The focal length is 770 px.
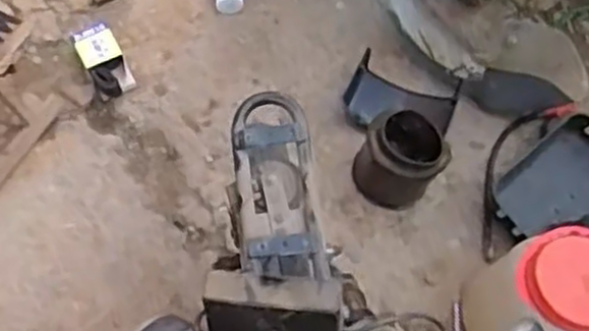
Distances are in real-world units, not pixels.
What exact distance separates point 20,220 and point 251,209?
708 millimetres

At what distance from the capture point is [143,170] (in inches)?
56.57

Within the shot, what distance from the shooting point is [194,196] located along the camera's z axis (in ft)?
4.703

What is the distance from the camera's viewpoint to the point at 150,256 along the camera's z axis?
1.355 metres

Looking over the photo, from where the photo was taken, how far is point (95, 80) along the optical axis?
4.797 feet

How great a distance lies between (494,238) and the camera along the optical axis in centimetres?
143.3

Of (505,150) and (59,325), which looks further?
(505,150)

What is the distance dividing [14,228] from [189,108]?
402 millimetres

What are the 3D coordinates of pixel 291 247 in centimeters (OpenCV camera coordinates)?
(-0.5, 7.9, 76.0)

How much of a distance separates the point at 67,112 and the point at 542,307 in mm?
889

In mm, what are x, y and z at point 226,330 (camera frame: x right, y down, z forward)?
(-49, 114, 546)

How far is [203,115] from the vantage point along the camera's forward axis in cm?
149.7

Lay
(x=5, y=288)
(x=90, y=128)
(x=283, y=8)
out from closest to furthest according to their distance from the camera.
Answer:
(x=5, y=288) → (x=90, y=128) → (x=283, y=8)

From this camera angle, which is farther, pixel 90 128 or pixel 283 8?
pixel 283 8

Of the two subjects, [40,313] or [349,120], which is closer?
[40,313]

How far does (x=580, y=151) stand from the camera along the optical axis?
1.511 meters

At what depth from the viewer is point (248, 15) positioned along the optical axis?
1597 millimetres

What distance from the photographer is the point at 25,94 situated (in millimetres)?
1407

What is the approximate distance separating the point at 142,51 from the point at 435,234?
656 mm

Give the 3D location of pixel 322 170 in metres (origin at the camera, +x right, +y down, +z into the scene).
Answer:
(0.050, 0.008, 1.465)

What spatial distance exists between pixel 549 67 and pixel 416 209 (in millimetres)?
396

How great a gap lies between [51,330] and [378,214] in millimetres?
617

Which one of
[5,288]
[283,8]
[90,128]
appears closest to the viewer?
[5,288]
